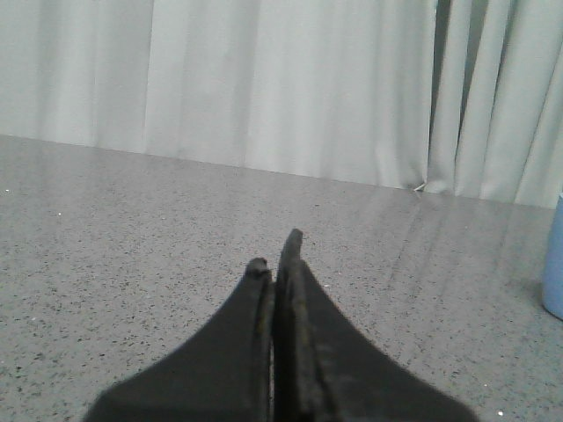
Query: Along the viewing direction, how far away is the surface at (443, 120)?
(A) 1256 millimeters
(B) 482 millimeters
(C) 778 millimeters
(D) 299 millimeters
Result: C
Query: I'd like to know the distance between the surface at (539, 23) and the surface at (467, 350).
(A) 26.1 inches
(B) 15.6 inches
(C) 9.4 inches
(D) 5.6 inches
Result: A
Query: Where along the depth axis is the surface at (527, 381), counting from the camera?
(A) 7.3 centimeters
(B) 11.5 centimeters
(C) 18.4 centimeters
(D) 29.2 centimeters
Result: D
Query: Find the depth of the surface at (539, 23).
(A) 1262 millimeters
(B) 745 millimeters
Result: B
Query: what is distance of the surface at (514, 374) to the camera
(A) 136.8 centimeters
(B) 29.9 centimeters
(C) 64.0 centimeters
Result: B
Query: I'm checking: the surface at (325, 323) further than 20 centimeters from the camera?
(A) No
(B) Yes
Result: A
